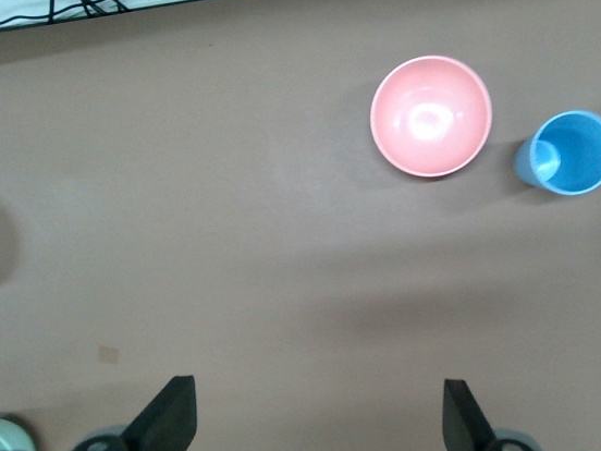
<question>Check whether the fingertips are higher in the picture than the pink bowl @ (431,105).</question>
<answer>no</answer>
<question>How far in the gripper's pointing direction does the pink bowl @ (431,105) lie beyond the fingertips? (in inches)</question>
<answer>14.7 inches</answer>
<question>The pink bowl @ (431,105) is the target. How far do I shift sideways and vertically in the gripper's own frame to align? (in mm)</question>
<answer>113 millimeters right / 176 millimeters up</answer>
